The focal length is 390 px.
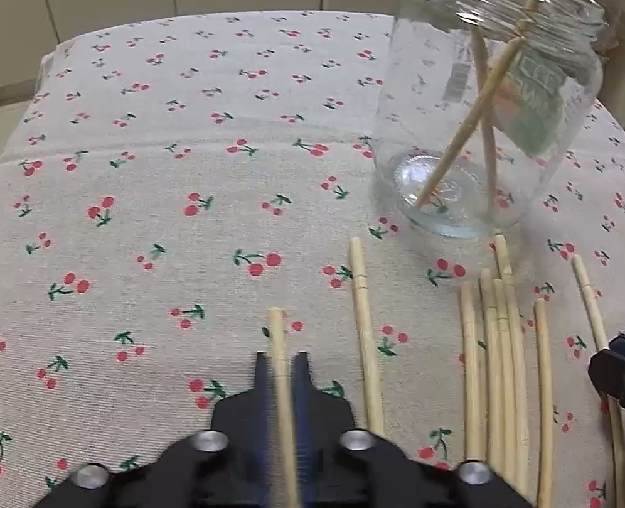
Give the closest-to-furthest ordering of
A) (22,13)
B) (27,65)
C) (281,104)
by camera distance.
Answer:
(281,104) < (22,13) < (27,65)

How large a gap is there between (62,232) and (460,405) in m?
0.18

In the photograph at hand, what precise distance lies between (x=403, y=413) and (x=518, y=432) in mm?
48

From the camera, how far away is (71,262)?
0.473 ft

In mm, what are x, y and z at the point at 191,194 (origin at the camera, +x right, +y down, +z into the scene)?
(-56, -28, 173)

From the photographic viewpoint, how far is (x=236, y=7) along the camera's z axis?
2.727 feet

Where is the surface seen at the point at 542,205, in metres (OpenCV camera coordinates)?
(0.133, -0.029, 0.193)

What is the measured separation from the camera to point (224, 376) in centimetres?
12.6

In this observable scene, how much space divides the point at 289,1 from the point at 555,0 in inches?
37.00

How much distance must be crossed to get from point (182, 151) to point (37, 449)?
0.16 meters

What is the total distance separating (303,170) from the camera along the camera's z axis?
0.19 meters

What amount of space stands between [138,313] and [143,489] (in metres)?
0.09

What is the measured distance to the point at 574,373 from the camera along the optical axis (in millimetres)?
136

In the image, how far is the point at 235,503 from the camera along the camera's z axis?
0.06m

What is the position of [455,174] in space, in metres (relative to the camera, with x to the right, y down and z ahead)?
(0.059, -0.033, 0.151)

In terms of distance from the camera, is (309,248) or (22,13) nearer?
(309,248)

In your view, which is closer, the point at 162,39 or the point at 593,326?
the point at 593,326

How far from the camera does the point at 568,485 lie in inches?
4.19

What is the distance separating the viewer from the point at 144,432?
110 millimetres

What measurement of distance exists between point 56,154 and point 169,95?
0.08 m

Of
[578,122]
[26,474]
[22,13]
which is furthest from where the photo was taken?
[22,13]

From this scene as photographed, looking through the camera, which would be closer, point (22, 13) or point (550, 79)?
point (550, 79)

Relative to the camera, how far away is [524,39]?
90 mm
